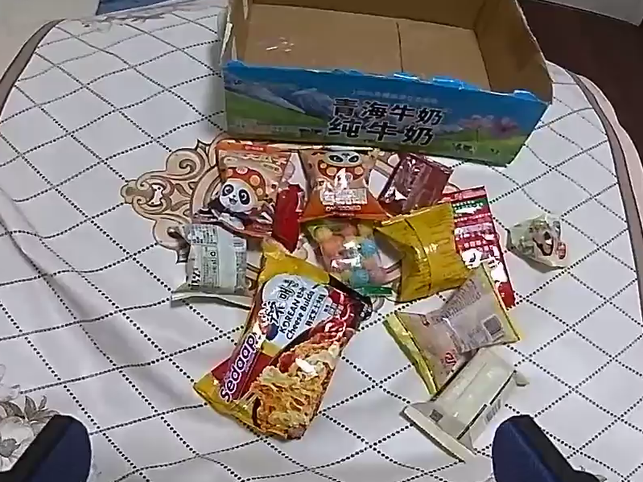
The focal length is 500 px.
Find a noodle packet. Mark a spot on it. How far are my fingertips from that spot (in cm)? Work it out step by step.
Where the fingertips would meet: pixel (284, 400), depth ≈ 13.1 cm
Noodle packet: pixel (274, 380), depth ≈ 40.9 cm
Forward = object depth − fingertip depth = 40.9 − 13.1 = 27.8 cm
Right of the fingertips ≈ -0.9 cm
Down from the fingertips ≈ 5.6 cm
Distance = √(forward² + right² + down²) = √(27.8² + (-0.9)² + 5.6²) = 28.4 cm
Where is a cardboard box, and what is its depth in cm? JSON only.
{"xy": [345, 45], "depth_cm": 58.0}
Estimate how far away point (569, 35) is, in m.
1.71
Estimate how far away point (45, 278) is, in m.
0.45
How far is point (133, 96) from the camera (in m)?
0.55
